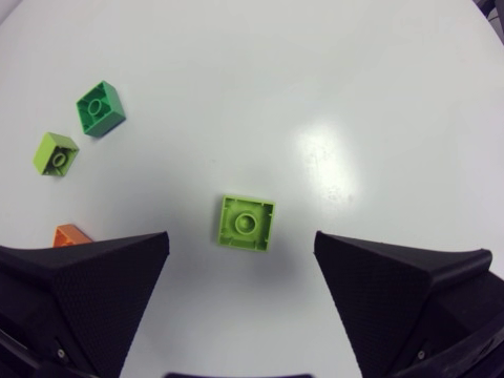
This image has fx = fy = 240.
What's the camera depth reading for the lime-green brick at (57, 151)? A rough figure will do. -> 16 centimetres, roughly.
From this photo, how wide is the green brick at (246, 222)? A rough figure will do. -> Something like 3 centimetres.
What distance separates the green brick at (246, 222) from the camera? A rough figure will do. -> Estimated at 15 centimetres.
